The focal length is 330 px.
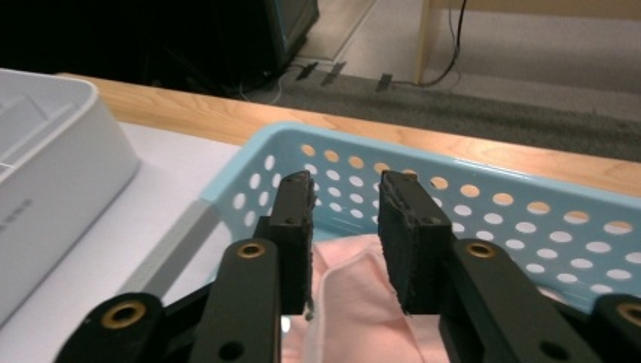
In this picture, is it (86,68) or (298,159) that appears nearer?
(298,159)

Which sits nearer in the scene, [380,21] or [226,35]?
[226,35]

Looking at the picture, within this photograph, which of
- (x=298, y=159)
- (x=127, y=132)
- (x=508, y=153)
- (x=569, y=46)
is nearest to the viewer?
(x=298, y=159)

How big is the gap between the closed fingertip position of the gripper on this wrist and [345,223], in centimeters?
11.8

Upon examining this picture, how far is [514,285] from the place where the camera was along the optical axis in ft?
0.193

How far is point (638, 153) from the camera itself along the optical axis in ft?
3.686

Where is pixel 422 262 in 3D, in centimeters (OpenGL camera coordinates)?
(2.3, -1.8, -7.4)

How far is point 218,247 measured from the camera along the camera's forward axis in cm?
23.9

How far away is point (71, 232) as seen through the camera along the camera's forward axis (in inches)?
9.66

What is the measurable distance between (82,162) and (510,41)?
76.08 inches

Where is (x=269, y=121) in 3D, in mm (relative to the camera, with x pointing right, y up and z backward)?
(-54, 65, -358)

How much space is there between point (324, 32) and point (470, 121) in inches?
41.06

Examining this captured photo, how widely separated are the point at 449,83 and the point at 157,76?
4.165ft

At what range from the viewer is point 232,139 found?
1.132 ft

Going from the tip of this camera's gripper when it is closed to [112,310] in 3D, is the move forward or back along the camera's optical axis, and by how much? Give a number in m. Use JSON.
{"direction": "back", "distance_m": 0.056}

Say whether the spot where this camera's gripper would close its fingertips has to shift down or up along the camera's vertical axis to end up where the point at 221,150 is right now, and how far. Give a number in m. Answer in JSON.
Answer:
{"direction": "up", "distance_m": 0.035}

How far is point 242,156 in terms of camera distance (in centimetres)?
17.7

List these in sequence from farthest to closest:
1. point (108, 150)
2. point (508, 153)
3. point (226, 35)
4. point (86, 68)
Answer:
point (226, 35) > point (86, 68) > point (508, 153) > point (108, 150)

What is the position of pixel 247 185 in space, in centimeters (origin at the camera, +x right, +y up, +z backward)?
(-3.9, -0.2, -17.8)

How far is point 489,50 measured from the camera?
1.608 metres

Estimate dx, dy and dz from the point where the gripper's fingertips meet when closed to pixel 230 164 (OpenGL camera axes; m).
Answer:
(-0.056, 0.016, -0.062)

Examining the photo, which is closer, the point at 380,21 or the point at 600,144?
the point at 600,144

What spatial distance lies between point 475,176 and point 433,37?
1.555 meters

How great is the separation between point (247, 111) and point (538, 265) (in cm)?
31.0

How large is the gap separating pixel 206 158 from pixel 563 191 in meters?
0.267

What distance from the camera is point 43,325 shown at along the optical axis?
0.214 meters

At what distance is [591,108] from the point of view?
4.208 feet
